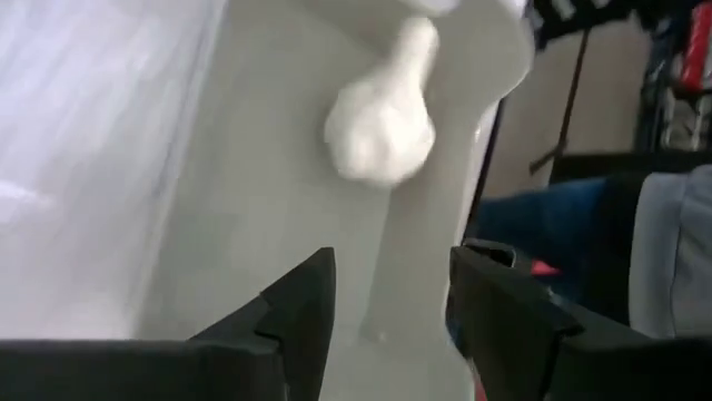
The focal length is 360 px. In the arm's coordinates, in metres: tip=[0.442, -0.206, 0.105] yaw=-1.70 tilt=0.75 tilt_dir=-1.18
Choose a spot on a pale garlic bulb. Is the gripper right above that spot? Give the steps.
Pale garlic bulb: pixel (382, 133)
Spot straight below the gripper: (264, 242)
Gap right in the image ≈ 0.044 m
Gap up in the image ≈ 0.054 m
Image right, in the arm's axes = (cos(yaw), sin(yaw)) = (cos(-1.70), sin(-1.70)) = (-0.129, -0.992)
Image up, in the arm's axes = (-sin(yaw), cos(yaw)) = (0.992, -0.129)
Move = gap right · image right + gap up · image up = 0.044 · (-0.129, -0.992) + 0.054 · (0.992, -0.129) = (0.048, -0.051) m
New position = tip + move = (0.442, -0.206) + (0.048, -0.051) = (0.490, -0.257) m
Distance to move = √(0.048² + (-0.051)²) = 0.070 m
Lined up (within 0.02 m)? 0.070 ≥ 0.02, so no
